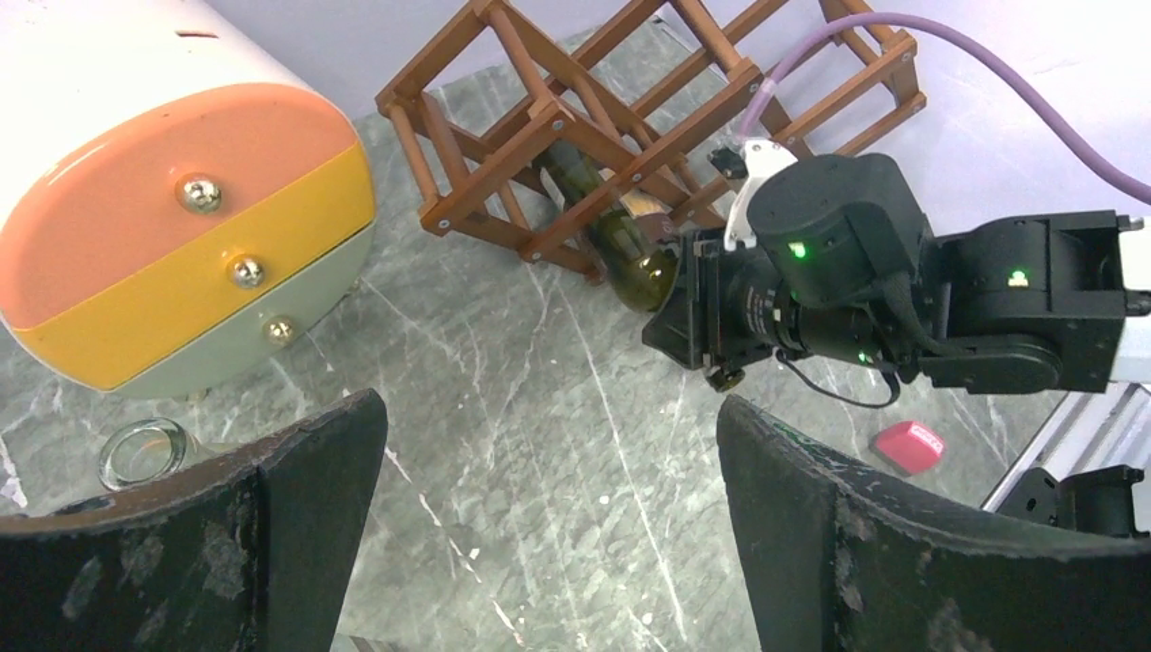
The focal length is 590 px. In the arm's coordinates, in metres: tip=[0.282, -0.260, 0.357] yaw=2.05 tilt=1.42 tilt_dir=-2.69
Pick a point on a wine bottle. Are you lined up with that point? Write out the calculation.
Wine bottle: pixel (641, 264)
Where the gripper would land if lowered vertically: (489, 580)
Error right in the picture ≈ 0.101 m
Error up in the picture ≈ 0.234 m
Picture right, in the arm's axes = (cos(yaw), sin(yaw)) = (cos(2.05), sin(2.05)) = (-0.461, 0.887)
Picture up, in the arm's axes = (-sin(yaw), cos(yaw)) = (-0.887, -0.461)
Move = error right · picture right + error up · picture up = 0.101 · (-0.461, 0.887) + 0.234 · (-0.887, -0.461) = (-0.254, -0.018) m
Target = tip + move = (0.282, -0.260) + (-0.254, -0.018) = (0.028, -0.278) m
Distance to move = √((-0.254)² + (-0.018)²) = 0.255 m
Lined up (within 0.02 m)? 0.255 ≥ 0.02, so no
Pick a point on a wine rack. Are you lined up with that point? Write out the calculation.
Wine rack: pixel (544, 121)
Where the gripper would land if lowered vertically: (489, 580)
Error right in the picture ≈ 0.004 m
Error up in the picture ≈ 0.233 m
Picture right, in the arm's axes = (cos(yaw), sin(yaw)) = (cos(2.05), sin(2.05)) = (-0.461, 0.887)
Picture up, in the arm's axes = (-sin(yaw), cos(yaw)) = (-0.887, -0.461)
Move = error right · picture right + error up · picture up = 0.004 · (-0.461, 0.887) + 0.233 · (-0.887, -0.461) = (-0.209, -0.104) m
Target = tip + move = (0.282, -0.260) + (-0.209, -0.104) = (0.073, -0.364) m
Distance to move = √((-0.209)² + (-0.104)²) = 0.233 m
Lined up (within 0.02 m)? 0.233 ≥ 0.02, so no
